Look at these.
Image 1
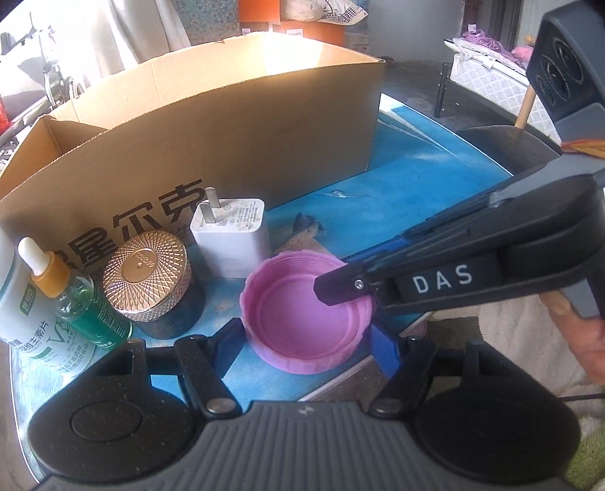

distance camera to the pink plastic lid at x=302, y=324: 0.151 m.
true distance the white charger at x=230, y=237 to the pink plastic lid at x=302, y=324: 0.064 m.
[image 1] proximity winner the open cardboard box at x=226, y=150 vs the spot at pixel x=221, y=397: The spot at pixel x=221, y=397.
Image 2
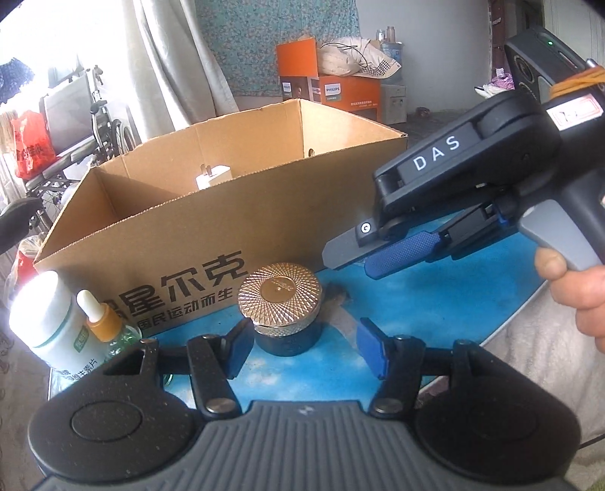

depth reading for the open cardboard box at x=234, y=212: 0.188 m.
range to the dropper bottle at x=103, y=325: 0.136 m.
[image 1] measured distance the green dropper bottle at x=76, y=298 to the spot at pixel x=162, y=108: 0.114 m.
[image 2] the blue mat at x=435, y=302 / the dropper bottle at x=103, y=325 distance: 0.251 m.
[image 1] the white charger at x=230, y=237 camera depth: 0.160 m.
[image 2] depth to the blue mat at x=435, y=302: 0.225 m.
